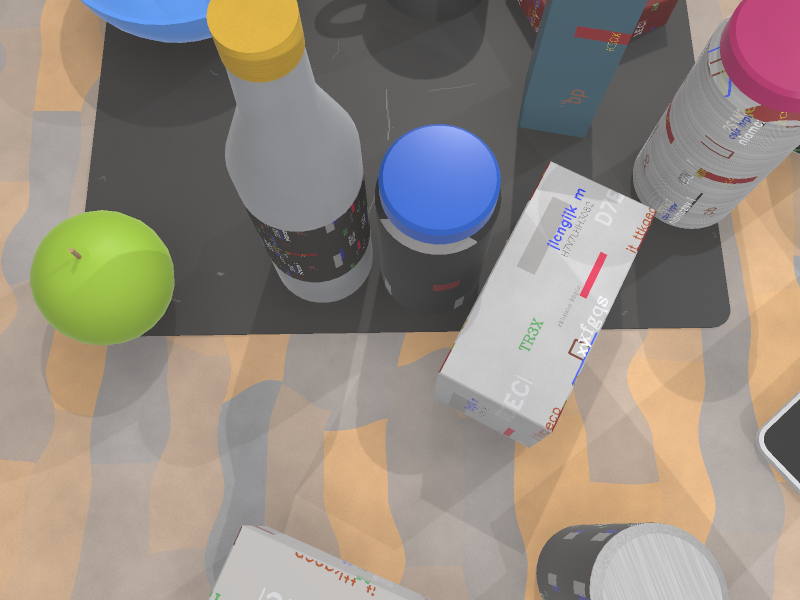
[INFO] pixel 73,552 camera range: 16.7 inches
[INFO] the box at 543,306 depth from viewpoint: 15.1 inches
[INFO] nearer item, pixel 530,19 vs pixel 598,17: pixel 598,17
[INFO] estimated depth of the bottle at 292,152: 11.9 inches
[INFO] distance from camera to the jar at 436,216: 13.4 inches
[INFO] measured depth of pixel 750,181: 16.0 inches
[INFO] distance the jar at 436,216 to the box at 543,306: 3.2 inches
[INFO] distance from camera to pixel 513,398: 14.6 inches
